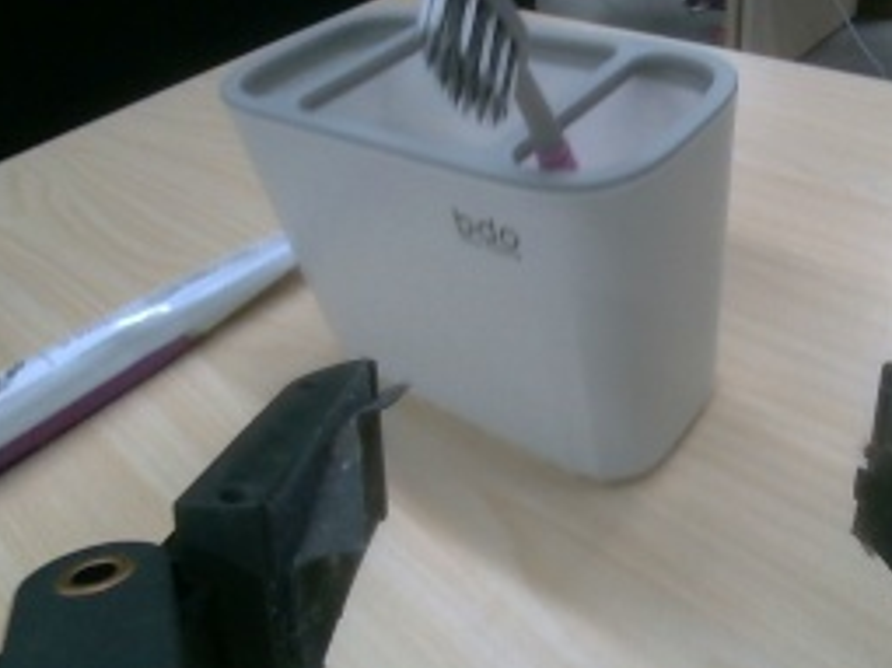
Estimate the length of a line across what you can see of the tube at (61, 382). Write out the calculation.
Real span ≈ 2.8 cm
Opposite edges: (43, 350), (81, 417)
Span in the image = √((81 - 43)² + (417 - 350)²) = 77 px
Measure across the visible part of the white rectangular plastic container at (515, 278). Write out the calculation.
Real span ≈ 14.3 cm
Opposite edges: (282, 220), (721, 263)
Span in the image = √((721 - 282)² + (263 - 220)²) = 441 px
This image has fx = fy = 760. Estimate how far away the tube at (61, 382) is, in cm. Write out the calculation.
Depth = focal length · real span / span in the image = 760 · 2.8 / 77 = 27.6 cm
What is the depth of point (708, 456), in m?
0.250
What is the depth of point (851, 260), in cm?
31.5
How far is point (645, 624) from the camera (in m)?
0.211
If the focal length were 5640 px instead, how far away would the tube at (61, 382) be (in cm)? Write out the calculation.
Depth = focal length · real span / span in the image = 5640 · 2.8 / 77 = 205.1 cm
